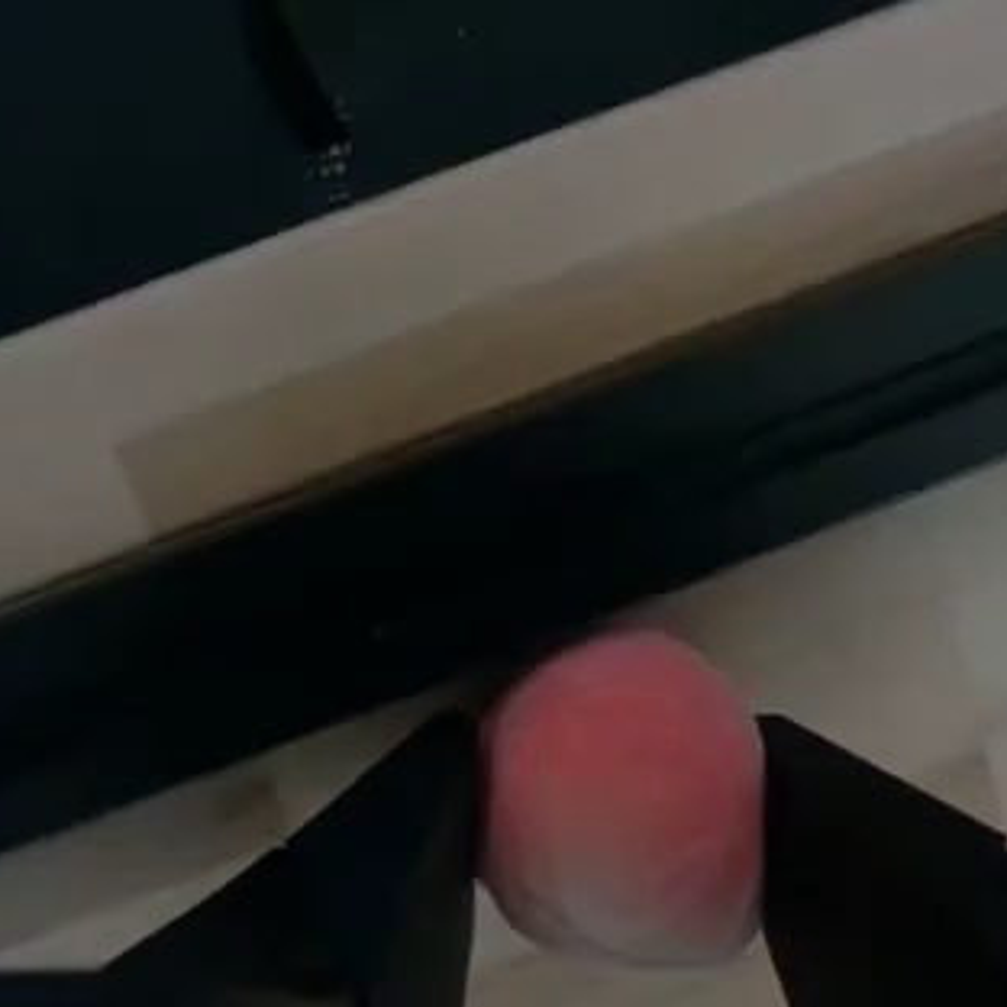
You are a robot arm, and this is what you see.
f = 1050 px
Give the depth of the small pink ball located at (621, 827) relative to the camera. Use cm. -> Seen from the camera, the small pink ball located at (621, 827) lies at a depth of 8 cm.
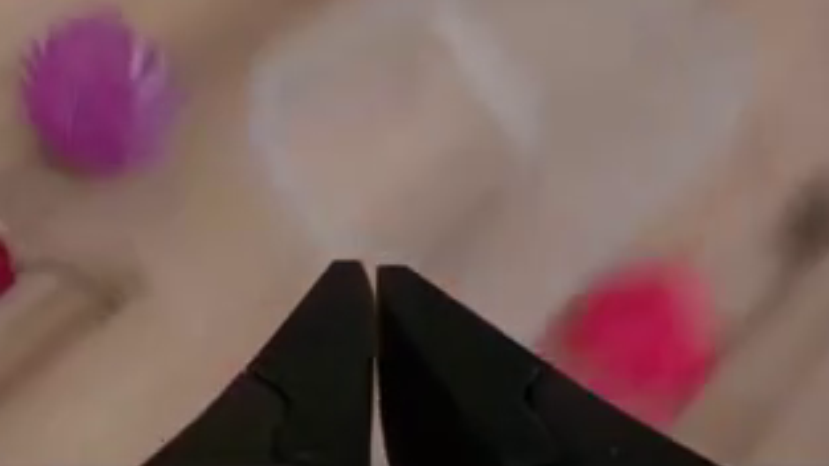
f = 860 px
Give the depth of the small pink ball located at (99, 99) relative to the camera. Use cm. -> Seen from the camera, the small pink ball located at (99, 99) lies at a depth of 29 cm.
